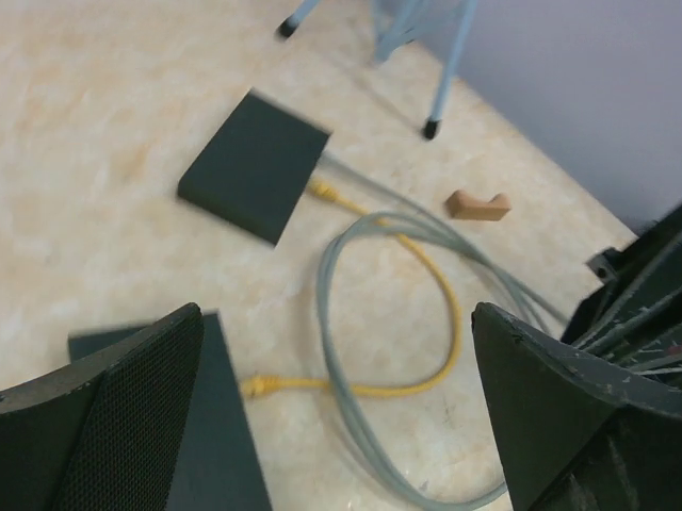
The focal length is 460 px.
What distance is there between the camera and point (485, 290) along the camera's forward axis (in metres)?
0.503

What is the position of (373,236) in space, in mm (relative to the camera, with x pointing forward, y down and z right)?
(481, -19, 34)

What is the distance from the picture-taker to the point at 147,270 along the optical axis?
0.366 meters

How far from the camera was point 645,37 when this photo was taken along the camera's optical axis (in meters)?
0.621

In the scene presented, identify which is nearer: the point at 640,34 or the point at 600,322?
the point at 600,322

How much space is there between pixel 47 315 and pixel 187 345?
0.248 metres

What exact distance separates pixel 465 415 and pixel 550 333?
161 mm

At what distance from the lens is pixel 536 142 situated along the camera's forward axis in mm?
777

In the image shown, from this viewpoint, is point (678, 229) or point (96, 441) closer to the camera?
point (96, 441)

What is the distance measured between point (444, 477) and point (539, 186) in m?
0.451

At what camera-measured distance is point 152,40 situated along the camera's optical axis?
51.5 cm

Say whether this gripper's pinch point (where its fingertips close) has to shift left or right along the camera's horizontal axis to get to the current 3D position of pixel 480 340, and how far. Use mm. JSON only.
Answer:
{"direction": "right", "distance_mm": 43}

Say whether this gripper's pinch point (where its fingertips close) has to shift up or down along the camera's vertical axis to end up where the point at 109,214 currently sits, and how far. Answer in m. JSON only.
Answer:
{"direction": "up", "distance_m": 0.053}

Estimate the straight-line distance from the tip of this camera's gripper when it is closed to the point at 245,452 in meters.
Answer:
0.195

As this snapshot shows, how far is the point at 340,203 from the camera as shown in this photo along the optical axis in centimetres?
48.8

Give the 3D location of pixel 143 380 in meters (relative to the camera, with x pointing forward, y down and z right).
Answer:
(0.102, 0.028, -0.044)

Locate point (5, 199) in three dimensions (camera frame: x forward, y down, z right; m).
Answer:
(0.352, -0.043, -0.260)

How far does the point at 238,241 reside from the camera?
1.358 ft

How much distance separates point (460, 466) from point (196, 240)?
0.293 m

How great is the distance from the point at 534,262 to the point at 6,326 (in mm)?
528

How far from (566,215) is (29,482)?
693 mm

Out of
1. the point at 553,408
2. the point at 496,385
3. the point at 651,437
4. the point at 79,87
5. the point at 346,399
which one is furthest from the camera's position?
the point at 79,87

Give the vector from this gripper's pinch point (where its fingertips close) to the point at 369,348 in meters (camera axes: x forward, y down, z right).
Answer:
(0.256, 0.063, 0.026)

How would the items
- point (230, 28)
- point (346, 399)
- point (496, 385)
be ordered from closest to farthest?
1. point (496, 385)
2. point (346, 399)
3. point (230, 28)

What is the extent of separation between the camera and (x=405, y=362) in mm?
413

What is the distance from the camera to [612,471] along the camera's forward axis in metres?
0.074

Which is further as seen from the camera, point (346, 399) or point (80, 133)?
point (80, 133)
